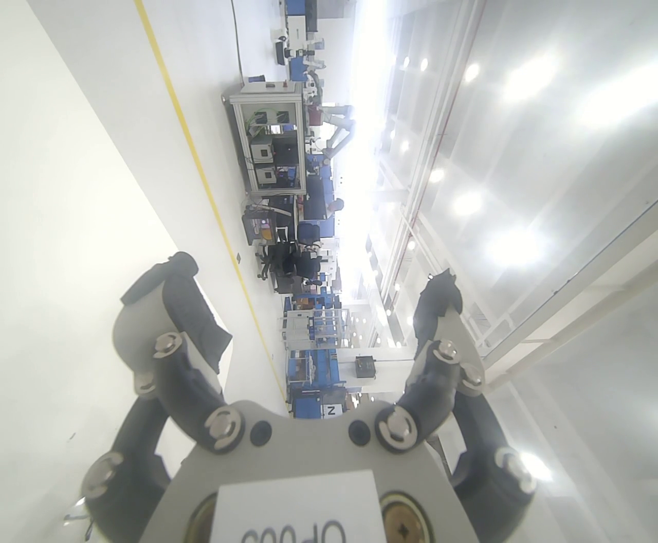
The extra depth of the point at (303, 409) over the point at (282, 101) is 2.9 m.
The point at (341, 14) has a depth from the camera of 4.0 m.
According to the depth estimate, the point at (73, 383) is 0.3 m from the camera.
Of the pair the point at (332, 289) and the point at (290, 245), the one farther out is the point at (332, 289).
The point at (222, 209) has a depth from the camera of 2.5 m.
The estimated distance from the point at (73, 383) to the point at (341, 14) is 6.0 m.
